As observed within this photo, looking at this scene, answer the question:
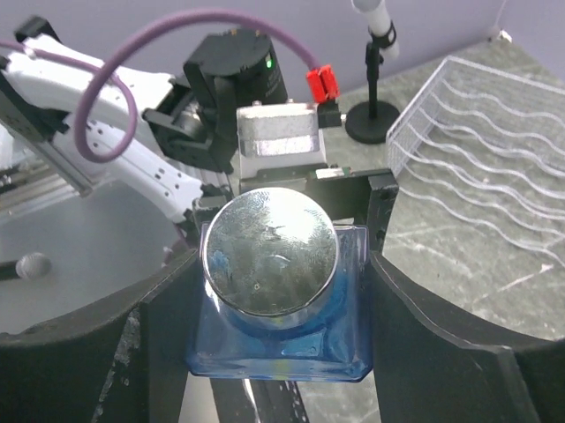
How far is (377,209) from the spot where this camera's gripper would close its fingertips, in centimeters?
13.9

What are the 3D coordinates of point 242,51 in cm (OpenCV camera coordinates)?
(-2.9, -11.5, 27.4)

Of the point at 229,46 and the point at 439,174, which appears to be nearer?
the point at 229,46

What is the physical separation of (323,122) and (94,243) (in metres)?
0.68

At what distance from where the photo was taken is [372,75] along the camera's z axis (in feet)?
2.21

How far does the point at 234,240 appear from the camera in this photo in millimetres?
99

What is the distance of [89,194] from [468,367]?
0.90 meters

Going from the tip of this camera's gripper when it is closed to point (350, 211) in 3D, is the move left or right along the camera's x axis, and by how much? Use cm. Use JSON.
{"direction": "right", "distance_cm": 5.2}

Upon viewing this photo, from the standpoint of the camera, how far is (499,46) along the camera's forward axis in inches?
33.14

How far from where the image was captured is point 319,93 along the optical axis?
22.0 cm

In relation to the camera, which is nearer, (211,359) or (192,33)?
(211,359)

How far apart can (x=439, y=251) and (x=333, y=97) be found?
47.4cm

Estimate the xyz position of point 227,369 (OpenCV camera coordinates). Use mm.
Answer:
(-16, 47, 114)

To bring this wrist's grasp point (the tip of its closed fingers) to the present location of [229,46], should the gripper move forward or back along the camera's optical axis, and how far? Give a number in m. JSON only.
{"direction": "forward", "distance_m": 0.131}

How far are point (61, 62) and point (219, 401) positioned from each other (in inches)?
18.81

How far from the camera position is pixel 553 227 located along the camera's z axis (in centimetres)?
59.7

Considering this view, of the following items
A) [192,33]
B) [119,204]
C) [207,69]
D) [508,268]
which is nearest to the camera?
[207,69]

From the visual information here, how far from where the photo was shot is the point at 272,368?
0.366ft

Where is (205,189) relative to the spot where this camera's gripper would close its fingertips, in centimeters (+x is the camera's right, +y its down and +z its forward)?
(-11.5, -5.0, 42.7)

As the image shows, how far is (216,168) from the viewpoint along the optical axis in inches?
14.25

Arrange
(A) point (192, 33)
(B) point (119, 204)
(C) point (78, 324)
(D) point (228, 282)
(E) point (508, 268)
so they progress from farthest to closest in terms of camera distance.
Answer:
(B) point (119, 204)
(A) point (192, 33)
(E) point (508, 268)
(D) point (228, 282)
(C) point (78, 324)

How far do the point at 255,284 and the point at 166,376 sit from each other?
0.125 feet

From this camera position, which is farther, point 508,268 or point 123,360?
point 508,268

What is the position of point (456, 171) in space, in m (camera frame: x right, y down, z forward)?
(0.319, -0.073, 0.686)

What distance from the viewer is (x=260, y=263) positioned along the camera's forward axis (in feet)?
0.32

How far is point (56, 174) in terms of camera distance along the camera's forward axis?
0.89 m

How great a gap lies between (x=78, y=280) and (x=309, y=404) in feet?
1.57
